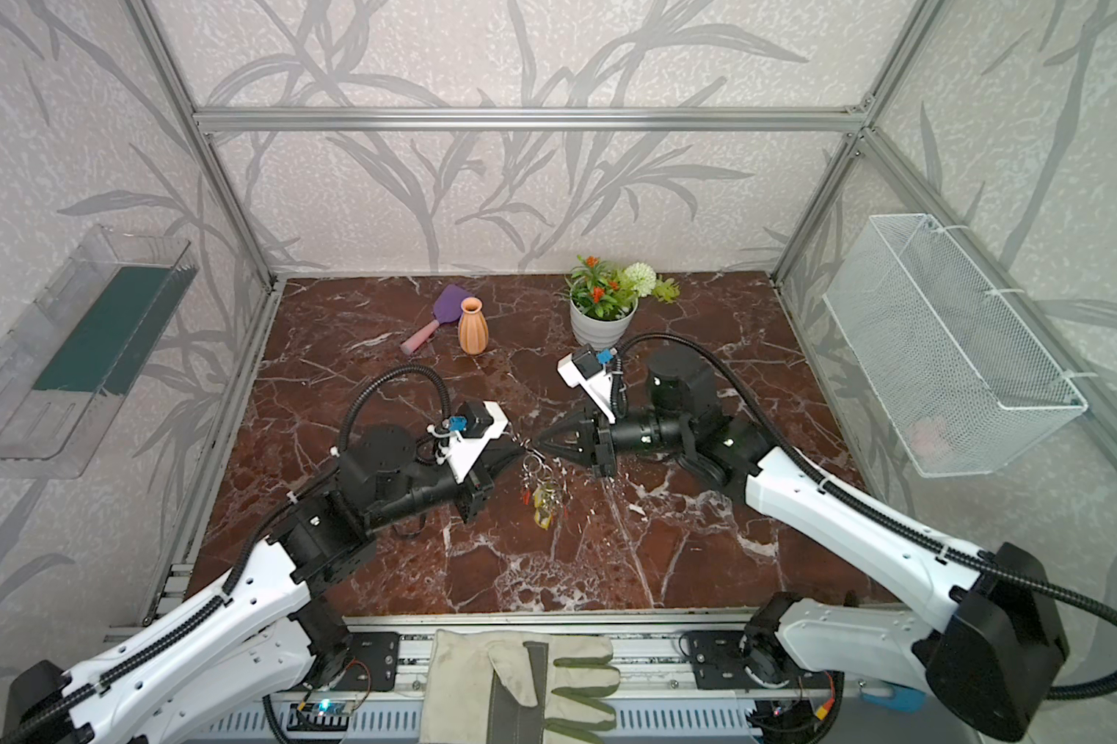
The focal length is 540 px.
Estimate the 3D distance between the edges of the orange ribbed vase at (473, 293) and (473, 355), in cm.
12.7
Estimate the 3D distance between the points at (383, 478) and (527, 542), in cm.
42.4
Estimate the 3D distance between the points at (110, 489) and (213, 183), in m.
0.566
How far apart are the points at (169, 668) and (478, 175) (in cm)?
88.7
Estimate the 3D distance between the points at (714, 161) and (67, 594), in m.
1.252
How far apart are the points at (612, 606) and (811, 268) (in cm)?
83.2
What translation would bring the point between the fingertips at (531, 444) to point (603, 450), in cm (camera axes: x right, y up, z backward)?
7.9, 0.6, 5.9
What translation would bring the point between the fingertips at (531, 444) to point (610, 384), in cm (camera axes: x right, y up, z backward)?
9.1, 8.0, 3.9
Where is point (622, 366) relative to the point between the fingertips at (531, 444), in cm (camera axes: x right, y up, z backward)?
10.5, 10.1, 4.1
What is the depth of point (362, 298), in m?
1.193
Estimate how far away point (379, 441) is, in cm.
53.3
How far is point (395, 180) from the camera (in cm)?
107.9
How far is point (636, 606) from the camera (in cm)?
79.8
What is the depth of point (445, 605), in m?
0.801
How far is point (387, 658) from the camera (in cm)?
74.7
